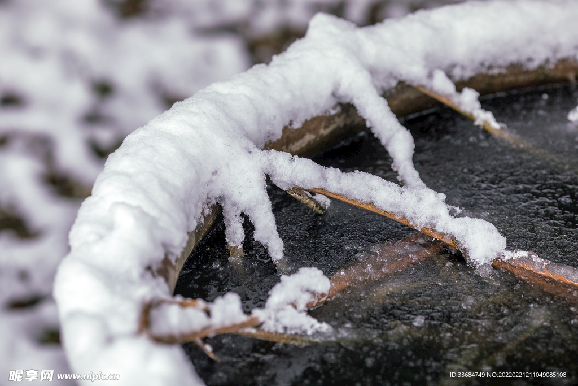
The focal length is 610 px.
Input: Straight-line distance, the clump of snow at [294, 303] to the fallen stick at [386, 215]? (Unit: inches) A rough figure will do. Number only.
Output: 5
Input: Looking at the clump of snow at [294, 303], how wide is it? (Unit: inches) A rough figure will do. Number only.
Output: 2
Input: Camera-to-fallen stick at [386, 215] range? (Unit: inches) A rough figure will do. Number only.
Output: 21
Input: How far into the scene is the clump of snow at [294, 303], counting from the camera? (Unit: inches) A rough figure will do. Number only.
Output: 18
